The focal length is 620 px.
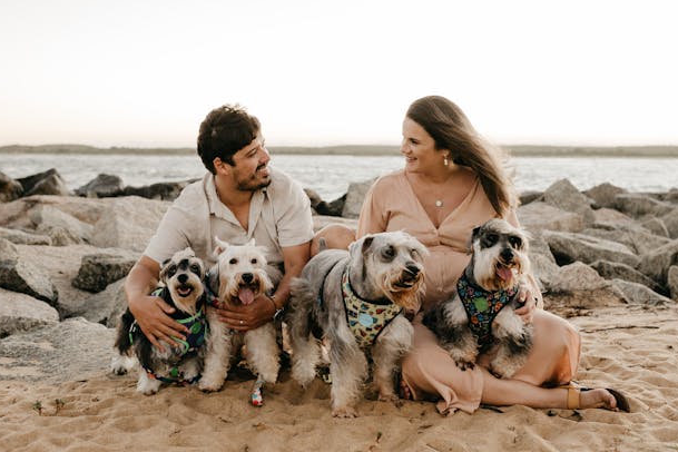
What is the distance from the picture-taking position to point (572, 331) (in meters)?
5.23

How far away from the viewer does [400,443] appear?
4617mm

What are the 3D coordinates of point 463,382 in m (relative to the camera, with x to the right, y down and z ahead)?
(0.99, 1.25, 5.00)

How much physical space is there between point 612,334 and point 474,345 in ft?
9.34

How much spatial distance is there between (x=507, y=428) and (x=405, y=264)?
145 cm

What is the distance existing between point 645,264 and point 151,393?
8753mm

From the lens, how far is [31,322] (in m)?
7.54

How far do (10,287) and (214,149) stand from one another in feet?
16.7

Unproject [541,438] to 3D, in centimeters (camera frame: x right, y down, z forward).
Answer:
(146, 153, 455)

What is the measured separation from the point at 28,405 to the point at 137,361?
1125 mm

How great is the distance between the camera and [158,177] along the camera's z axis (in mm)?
39615

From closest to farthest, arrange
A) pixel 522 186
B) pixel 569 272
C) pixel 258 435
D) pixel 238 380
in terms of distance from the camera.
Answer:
1. pixel 258 435
2. pixel 238 380
3. pixel 569 272
4. pixel 522 186

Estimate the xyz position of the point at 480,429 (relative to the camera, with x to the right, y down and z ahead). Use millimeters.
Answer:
(1060, 1523, 4715)

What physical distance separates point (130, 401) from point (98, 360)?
56.1 inches

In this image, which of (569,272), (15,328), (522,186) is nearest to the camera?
(15,328)

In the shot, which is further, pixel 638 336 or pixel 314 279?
pixel 638 336

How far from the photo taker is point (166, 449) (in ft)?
15.0

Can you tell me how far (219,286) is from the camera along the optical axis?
5.28 meters

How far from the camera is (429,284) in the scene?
5652 mm

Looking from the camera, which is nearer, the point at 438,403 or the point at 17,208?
the point at 438,403

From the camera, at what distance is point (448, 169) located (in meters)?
5.87

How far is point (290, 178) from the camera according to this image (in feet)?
20.2
